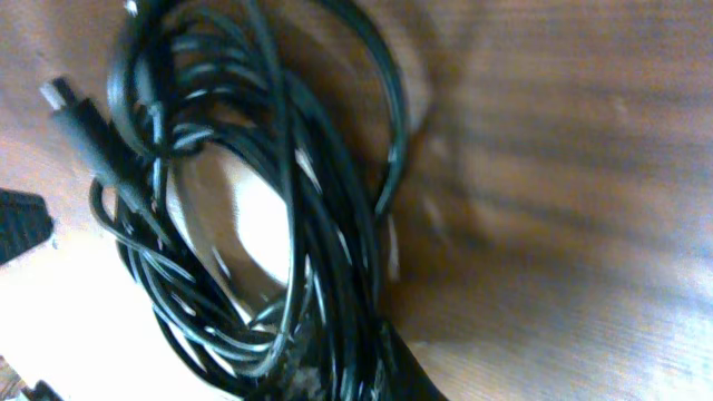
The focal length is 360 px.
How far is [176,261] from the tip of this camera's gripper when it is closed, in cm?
6.5

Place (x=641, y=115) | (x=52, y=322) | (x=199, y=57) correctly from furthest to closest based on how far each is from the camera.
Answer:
(x=52, y=322), (x=199, y=57), (x=641, y=115)

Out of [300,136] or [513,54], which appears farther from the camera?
[300,136]

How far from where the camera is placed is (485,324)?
0.08m

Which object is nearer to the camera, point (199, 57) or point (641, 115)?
point (641, 115)

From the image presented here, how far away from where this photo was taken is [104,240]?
0.609ft

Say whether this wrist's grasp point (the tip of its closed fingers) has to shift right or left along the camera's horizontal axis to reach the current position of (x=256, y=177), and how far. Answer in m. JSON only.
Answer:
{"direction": "left", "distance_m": 0.029}

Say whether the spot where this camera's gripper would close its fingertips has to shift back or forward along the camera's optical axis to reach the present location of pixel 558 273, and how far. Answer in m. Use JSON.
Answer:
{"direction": "back", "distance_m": 0.025}

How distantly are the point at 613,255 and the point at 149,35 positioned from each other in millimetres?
119

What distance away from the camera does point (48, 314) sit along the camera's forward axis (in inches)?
11.69

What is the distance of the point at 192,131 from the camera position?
10.1cm

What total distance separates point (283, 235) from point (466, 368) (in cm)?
6.1

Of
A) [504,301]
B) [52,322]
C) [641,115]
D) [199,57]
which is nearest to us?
[641,115]

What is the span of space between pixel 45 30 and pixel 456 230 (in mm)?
189

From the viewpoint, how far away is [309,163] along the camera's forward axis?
3.37 inches

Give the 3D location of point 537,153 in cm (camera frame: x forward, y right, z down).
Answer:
(6.5, 3.3, -0.8)

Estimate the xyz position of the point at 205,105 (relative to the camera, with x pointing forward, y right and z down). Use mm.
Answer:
(101, -42, -26)

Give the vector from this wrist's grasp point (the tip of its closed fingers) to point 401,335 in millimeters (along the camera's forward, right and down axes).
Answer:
(1, 13, 1)

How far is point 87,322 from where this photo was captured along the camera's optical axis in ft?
0.80

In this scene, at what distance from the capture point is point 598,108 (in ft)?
0.19

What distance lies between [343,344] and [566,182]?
6.1 cm

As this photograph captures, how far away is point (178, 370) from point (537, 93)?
0.658ft

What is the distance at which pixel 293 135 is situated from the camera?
0.08 meters

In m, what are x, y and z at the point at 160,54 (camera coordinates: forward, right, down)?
(0.099, -0.053, -0.040)

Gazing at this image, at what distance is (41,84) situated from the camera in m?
0.17

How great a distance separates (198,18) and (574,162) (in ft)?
0.32

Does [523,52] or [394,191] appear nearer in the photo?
[523,52]
